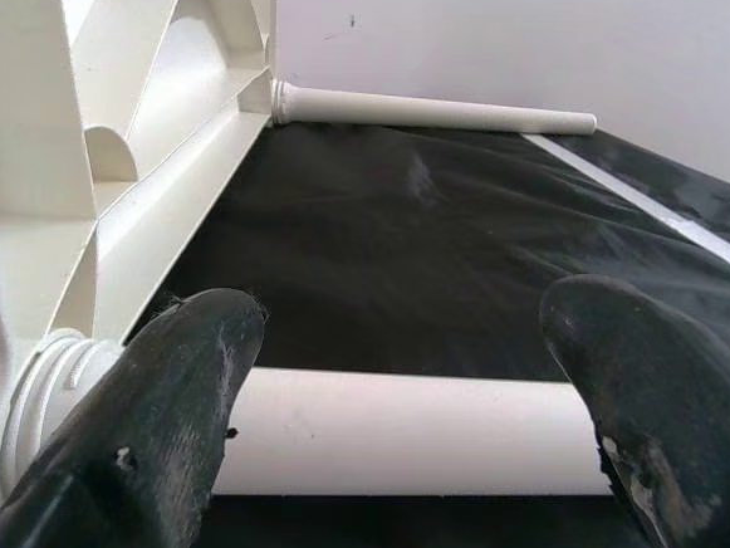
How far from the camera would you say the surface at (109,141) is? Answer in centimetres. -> Approx. 16.0 cm.
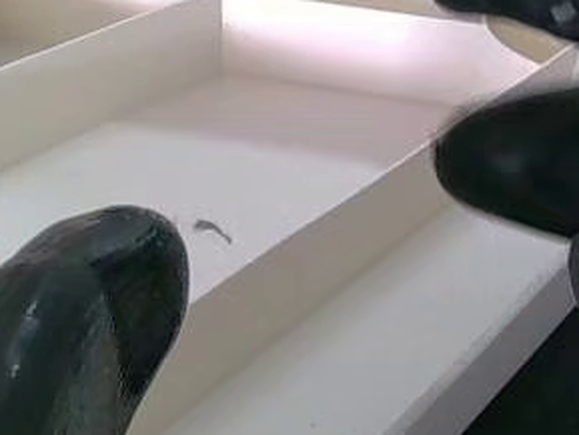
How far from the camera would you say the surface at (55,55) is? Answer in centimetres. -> Approx. 24.8 cm.
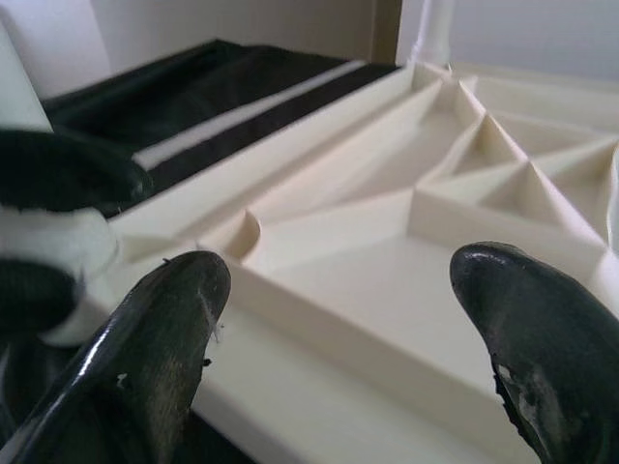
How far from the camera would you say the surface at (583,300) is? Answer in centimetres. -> Approx. 6.6 cm.
